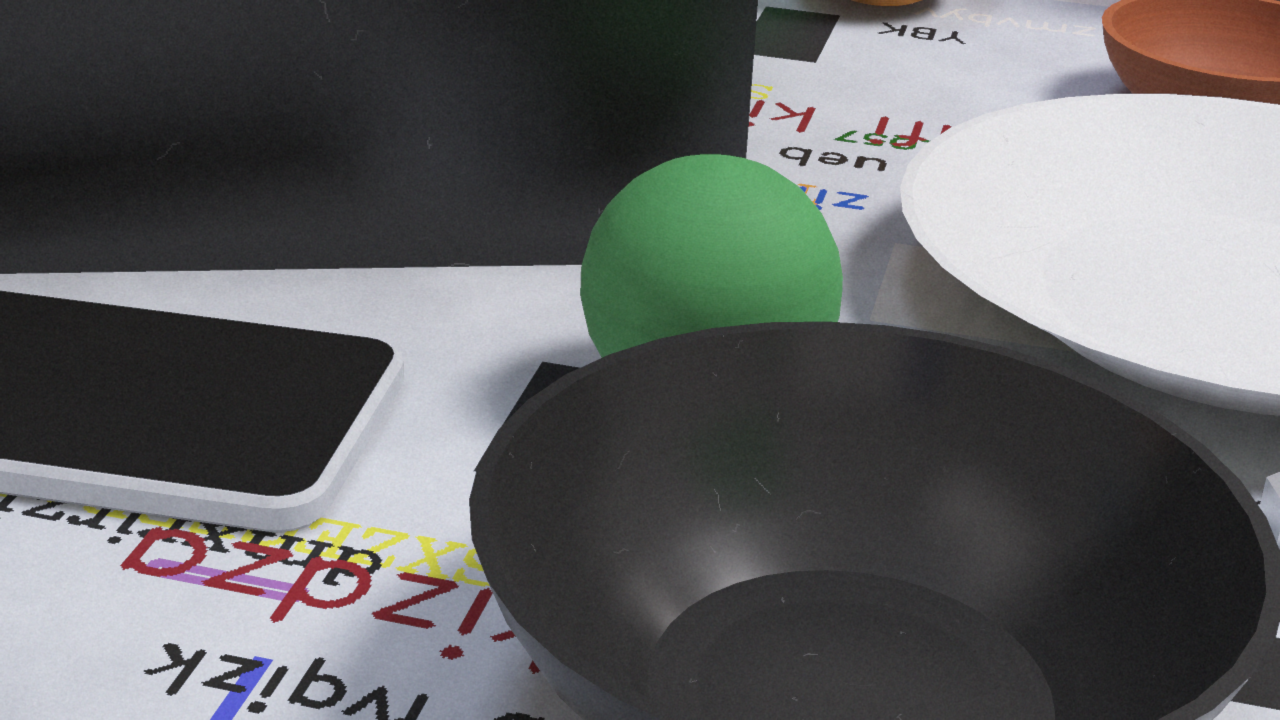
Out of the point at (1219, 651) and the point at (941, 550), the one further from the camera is the point at (941, 550).
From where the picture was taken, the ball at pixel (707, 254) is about 39.5cm away.
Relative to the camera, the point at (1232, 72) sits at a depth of 62.2cm.
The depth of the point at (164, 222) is 47.4cm.
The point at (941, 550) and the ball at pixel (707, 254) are 7.6cm apart.
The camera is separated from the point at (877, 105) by 60.0cm.
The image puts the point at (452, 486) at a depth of 40.1cm.
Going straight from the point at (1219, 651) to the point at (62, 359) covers 24.9cm.
